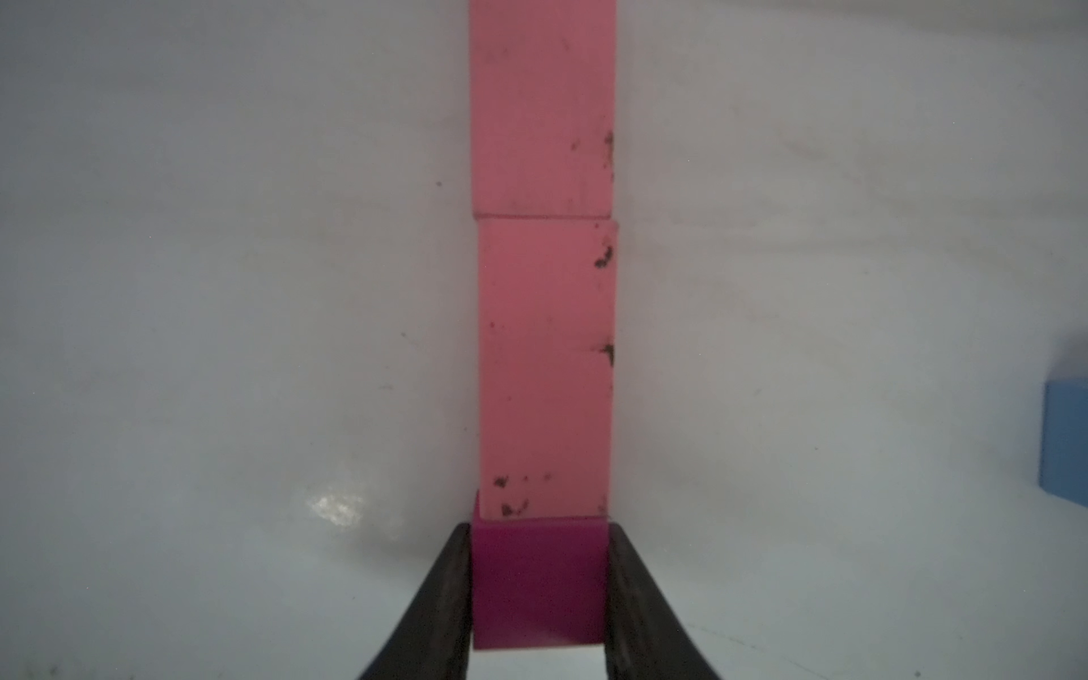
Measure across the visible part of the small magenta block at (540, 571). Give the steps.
Actual span ≈ 2.7 cm
Edge pixels: (539, 519), (542, 647)
Span in the image = √((542 - 539)² + (647 - 519)²) = 128 px
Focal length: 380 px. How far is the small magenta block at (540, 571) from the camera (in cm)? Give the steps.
Depth = focal length × actual span / span in the image = 380 × 2.7 / 128 = 8.0 cm
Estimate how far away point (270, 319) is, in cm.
8.7
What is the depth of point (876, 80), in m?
0.091
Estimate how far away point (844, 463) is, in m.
0.102
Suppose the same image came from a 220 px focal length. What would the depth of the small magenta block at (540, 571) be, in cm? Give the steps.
Depth = focal length × actual span / span in the image = 220 × 2.7 / 128 = 4.6 cm
